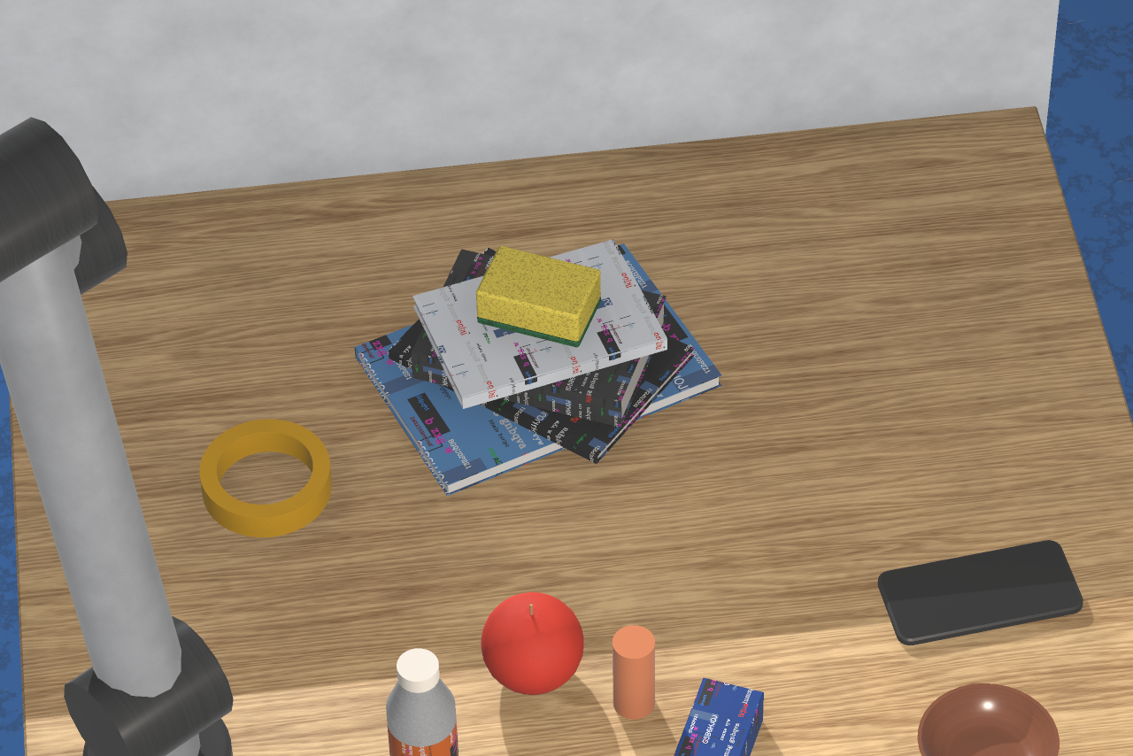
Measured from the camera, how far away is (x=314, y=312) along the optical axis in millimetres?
3205

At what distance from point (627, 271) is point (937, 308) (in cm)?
26.4

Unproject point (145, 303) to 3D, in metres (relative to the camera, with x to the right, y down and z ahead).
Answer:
(-0.348, -0.062, 3.216)

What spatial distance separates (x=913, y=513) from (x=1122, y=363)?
1.376 meters

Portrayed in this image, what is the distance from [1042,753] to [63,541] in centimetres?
74.3

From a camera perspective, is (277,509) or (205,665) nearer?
(205,665)

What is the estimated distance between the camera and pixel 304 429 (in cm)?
308.7

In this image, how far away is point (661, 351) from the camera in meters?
3.139

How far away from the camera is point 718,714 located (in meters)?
2.874

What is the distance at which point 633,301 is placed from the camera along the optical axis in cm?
311.7

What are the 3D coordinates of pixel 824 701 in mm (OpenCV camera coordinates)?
(194, 243, 2926)

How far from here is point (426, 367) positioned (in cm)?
311.0

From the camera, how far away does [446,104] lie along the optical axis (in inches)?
128.55

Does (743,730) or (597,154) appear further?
(597,154)

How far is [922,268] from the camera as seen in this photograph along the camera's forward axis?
10.589 feet

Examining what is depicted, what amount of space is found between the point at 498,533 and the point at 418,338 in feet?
0.592

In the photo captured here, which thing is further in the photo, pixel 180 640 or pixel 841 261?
pixel 841 261

